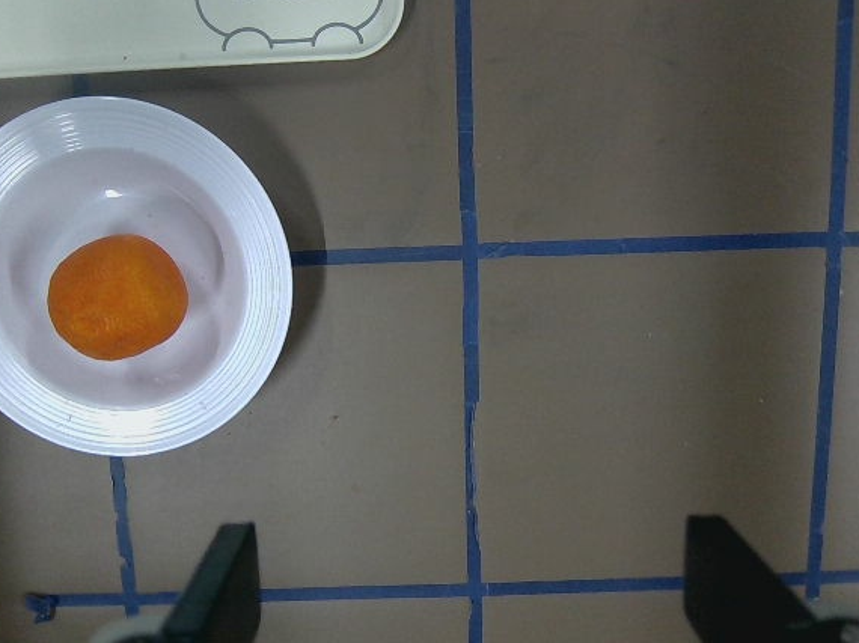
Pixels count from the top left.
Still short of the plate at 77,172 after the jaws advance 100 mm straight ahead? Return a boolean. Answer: true
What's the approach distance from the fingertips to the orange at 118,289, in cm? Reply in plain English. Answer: The remaining forward travel before the fingers are even with the orange at 118,289 is 23.5 cm.
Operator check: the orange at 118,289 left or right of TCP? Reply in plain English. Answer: To grasp the orange at 118,289, the jaws have to slide left.
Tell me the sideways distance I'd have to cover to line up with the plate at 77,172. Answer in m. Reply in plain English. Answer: To line the gripper up with the plate at 77,172, it needs to move 0.220 m to the left.
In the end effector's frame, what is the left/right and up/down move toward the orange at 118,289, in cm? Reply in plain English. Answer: The alignment correction needed for the orange at 118,289 in the gripper's frame is 17.8 cm to the left and 2.7 cm up.
